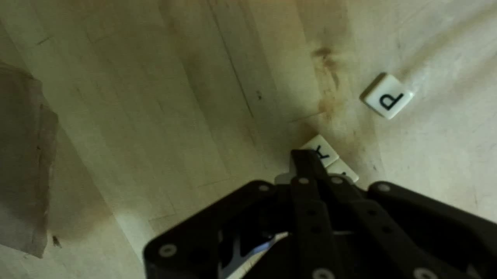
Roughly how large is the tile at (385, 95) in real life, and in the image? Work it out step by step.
True size ≈ 2.1 cm
Edge pixels: (372, 83), (401, 109)
Size in the image = √((401 − 372)² + (109 − 83)²) = 39 px
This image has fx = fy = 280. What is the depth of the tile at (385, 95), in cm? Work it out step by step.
Distance = focal length × true size ÷ size in the image = 280 × 2.1 ÷ 39 = 15.1 cm
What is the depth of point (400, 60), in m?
0.150
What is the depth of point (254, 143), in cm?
17.5
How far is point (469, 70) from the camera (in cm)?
14.8
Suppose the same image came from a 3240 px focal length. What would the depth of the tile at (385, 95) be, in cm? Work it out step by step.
Distance = focal length × true size ÷ size in the image = 3240 × 2.1 ÷ 39 = 174.5 cm
